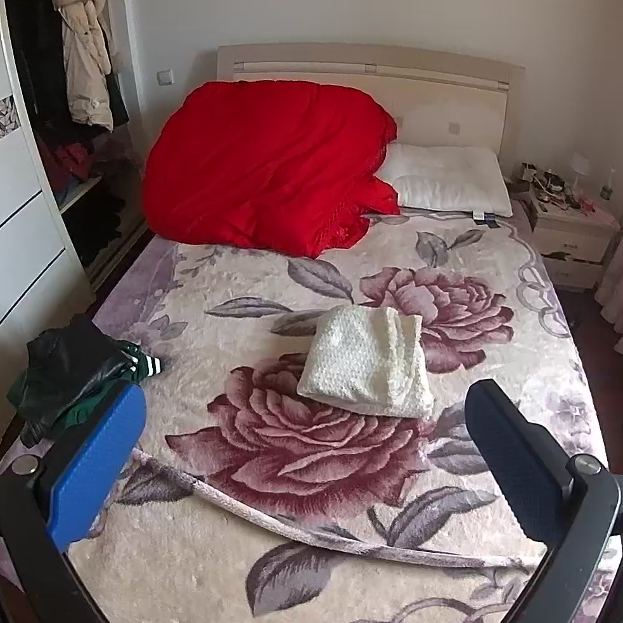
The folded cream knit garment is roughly 0.25 meters across.
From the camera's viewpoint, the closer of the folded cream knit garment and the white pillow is the folded cream knit garment.
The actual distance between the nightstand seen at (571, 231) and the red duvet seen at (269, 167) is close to 1.25 meters.
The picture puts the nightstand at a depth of 1.32 meters.
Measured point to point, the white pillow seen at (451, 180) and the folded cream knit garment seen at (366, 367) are 0.91 meters apart.
